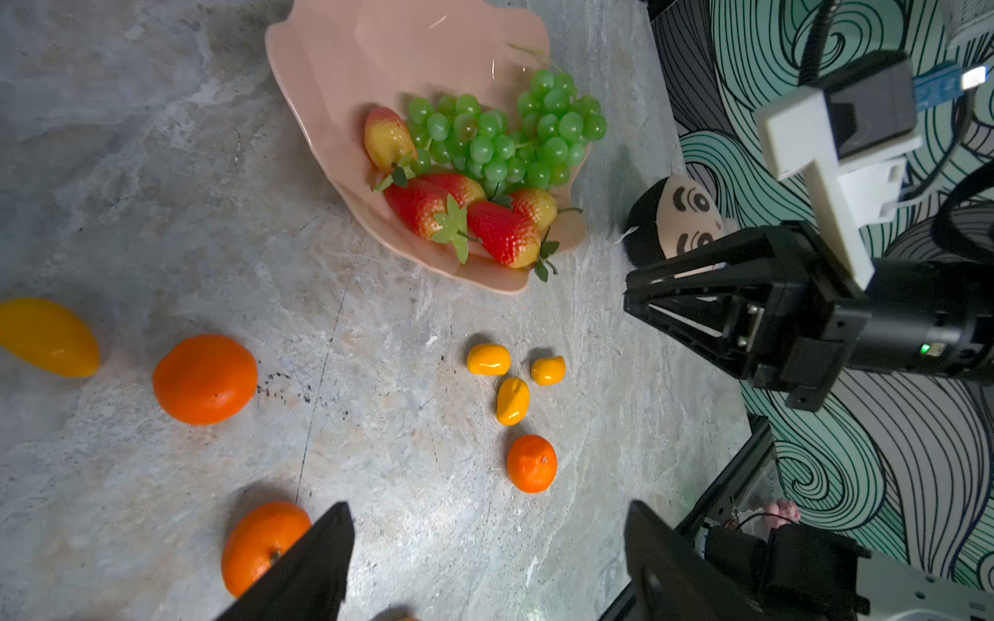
Euclidean distance to the bowl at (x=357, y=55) from fingertips: 0.293 m
left or right from the gripper to the red strawberry at (x=388, y=136): left
EE vertical move in image to aim at the red strawberry at (x=388, y=136): up
required lateral move for the tangerine at (x=205, y=378): left
